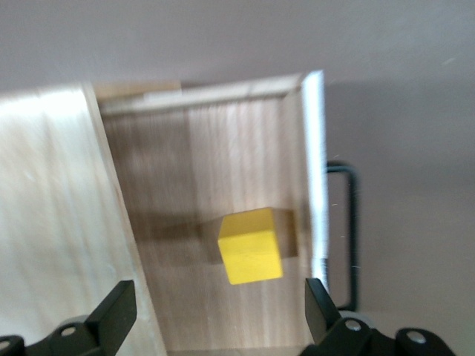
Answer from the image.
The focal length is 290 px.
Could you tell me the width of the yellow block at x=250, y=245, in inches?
approx. 2.0in
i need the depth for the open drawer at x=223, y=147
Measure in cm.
approx. 26.6cm
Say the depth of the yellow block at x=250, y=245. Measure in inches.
approx. 9.8in
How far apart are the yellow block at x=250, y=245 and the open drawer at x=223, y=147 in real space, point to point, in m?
approx. 0.092m
